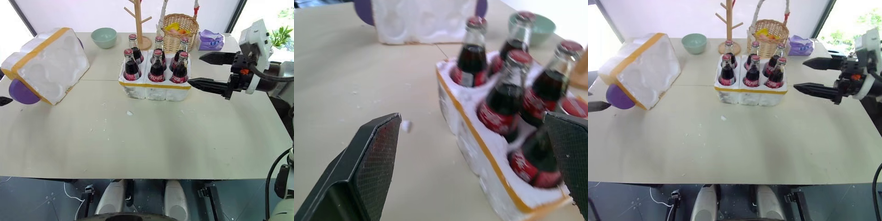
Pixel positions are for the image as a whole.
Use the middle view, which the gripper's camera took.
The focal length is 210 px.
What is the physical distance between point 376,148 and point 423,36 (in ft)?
1.689

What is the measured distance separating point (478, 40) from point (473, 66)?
0.037 m

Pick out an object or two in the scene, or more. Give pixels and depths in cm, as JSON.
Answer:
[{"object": "bottles", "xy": [502, 103], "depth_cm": 24.1}]

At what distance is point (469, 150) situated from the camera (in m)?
0.296

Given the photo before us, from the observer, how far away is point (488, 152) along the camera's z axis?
0.773 feet

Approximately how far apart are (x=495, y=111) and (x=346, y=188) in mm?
212

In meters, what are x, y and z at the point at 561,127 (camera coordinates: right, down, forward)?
(0.051, 0.007, 0.086)

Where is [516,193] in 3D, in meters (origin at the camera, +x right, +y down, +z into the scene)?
(0.075, 0.083, 0.203)

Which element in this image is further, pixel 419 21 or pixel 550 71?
pixel 419 21

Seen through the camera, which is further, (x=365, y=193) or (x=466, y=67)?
(x=466, y=67)

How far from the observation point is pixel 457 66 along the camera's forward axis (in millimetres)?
307

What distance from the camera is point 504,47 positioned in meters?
0.322

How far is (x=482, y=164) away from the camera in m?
0.266

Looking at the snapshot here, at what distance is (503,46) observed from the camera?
1.060 feet

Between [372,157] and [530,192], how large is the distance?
0.191 metres

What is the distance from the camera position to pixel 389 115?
9.3cm

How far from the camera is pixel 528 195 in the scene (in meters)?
0.203

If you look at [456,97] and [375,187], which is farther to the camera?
[456,97]
